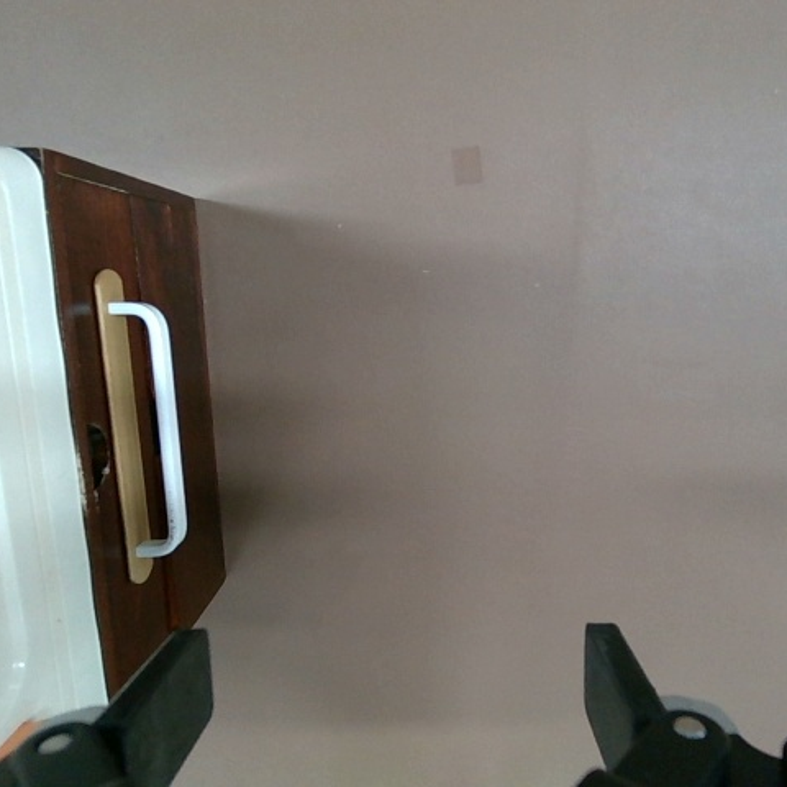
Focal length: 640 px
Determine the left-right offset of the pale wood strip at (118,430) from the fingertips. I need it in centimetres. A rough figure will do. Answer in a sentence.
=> The lateral move that lines the hand up with the pale wood strip at (118,430) is 19 centimetres left.
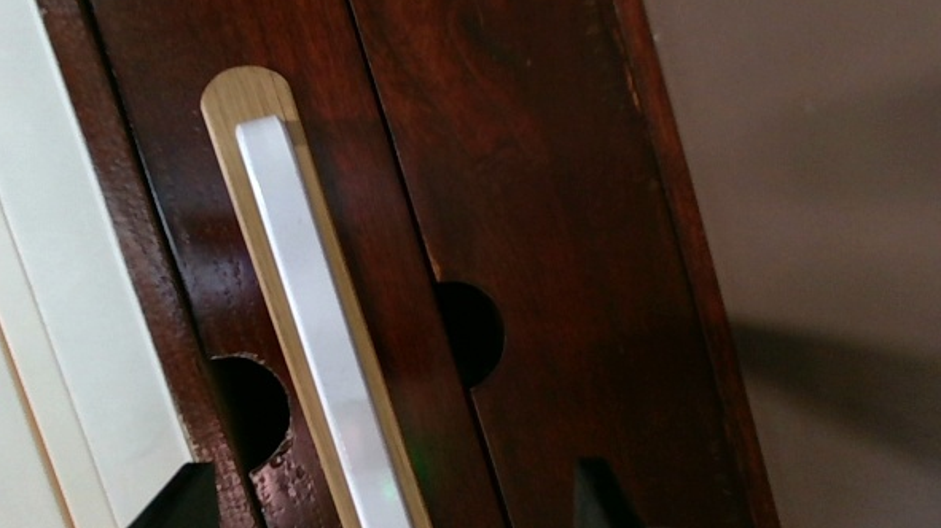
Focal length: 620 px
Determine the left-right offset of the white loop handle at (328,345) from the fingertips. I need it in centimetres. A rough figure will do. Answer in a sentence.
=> The lateral move that lines the hand up with the white loop handle at (328,345) is 2 centimetres left.
